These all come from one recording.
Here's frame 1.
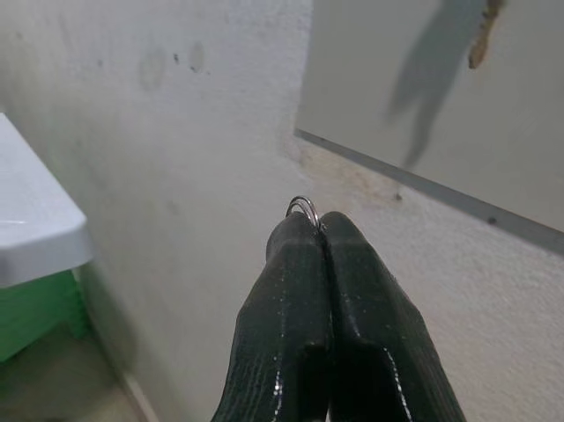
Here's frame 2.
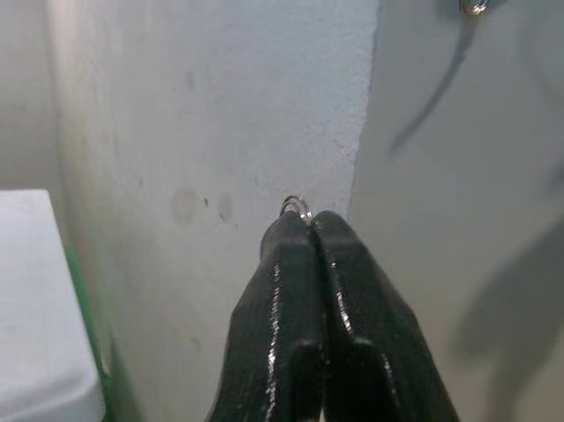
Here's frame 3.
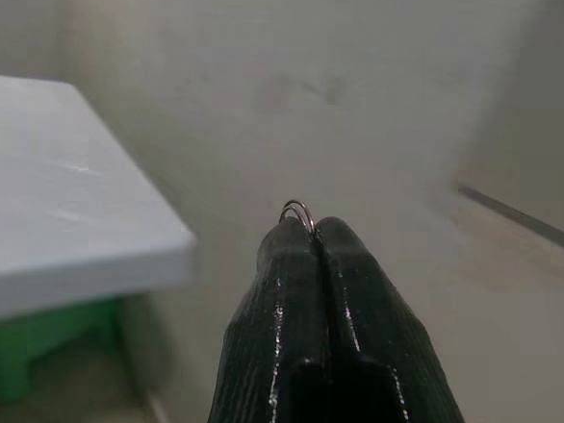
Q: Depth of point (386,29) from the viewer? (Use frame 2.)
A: 16.0 cm
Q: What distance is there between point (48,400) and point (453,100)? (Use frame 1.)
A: 110.8 cm
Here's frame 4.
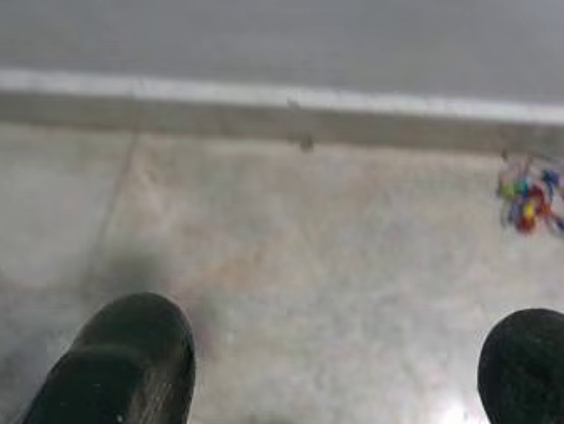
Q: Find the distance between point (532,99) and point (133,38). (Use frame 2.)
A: 53.7 cm
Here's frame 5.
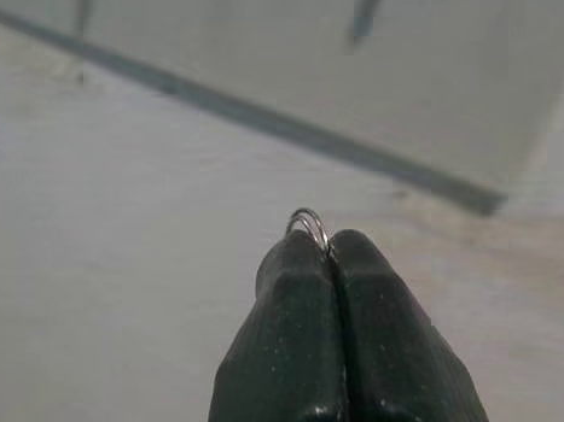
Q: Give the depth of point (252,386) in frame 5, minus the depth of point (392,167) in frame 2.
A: -10.4 cm
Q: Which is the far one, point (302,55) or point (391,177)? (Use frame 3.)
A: point (302,55)
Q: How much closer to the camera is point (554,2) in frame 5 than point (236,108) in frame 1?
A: 17.4 cm
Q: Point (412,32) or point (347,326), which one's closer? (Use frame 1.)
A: point (347,326)
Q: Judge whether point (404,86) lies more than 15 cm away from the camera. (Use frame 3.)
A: yes
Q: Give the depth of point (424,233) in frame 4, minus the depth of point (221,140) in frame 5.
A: 45.8 cm
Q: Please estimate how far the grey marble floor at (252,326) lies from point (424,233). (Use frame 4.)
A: 19.3 cm
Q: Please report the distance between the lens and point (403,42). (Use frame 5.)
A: 16.6 cm
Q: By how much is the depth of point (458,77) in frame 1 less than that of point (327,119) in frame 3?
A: 19.0 cm
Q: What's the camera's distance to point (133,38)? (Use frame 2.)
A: 51.4 cm
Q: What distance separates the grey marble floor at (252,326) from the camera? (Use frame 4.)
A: 66.2 cm
